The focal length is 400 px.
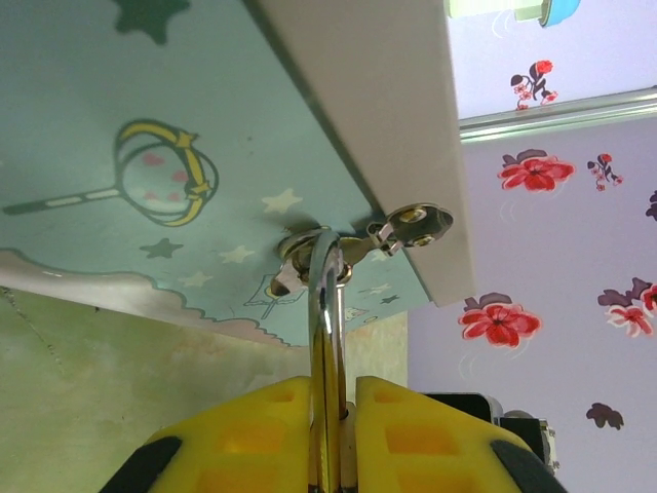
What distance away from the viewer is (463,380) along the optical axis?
62.5 centimetres

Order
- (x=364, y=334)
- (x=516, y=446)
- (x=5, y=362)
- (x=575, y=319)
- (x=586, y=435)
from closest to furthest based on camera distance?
(x=516, y=446), (x=5, y=362), (x=364, y=334), (x=586, y=435), (x=575, y=319)

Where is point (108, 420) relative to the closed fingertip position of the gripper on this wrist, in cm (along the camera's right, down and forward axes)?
(-7.0, 2.5, 3.0)

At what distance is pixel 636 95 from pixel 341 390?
82.6cm

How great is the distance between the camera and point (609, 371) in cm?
56.8

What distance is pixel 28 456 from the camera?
4.05 inches

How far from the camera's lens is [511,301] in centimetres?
64.5

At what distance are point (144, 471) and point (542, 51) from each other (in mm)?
736

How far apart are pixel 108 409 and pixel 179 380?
0.03 meters

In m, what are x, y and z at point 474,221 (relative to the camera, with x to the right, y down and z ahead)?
(0.260, -0.044, 0.717)

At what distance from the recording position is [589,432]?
54.9cm

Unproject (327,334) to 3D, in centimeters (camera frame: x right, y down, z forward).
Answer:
(0.0, 1.6, 7.4)

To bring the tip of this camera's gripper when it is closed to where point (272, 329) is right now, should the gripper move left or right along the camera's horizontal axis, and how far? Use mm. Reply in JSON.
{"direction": "left", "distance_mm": 20}

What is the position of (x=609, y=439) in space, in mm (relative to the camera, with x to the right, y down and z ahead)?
(379, 260, 540)

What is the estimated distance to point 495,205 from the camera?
71.3cm

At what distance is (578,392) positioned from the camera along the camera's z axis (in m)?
0.57

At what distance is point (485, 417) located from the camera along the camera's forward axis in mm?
179

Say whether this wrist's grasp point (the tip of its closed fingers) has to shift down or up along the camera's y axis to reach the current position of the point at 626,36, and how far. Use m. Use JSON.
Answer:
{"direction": "up", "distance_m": 0.333}

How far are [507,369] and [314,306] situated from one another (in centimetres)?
62.8

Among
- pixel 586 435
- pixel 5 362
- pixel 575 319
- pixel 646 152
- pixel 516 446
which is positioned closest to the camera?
pixel 516 446

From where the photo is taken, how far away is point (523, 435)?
0.18m

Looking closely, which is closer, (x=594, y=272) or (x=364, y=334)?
(x=364, y=334)

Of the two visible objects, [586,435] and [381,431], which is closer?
[381,431]

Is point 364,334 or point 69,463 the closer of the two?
point 69,463

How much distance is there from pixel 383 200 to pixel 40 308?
9.9 cm

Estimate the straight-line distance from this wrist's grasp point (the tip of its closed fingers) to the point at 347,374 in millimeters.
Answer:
259

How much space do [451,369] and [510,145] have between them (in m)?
0.42
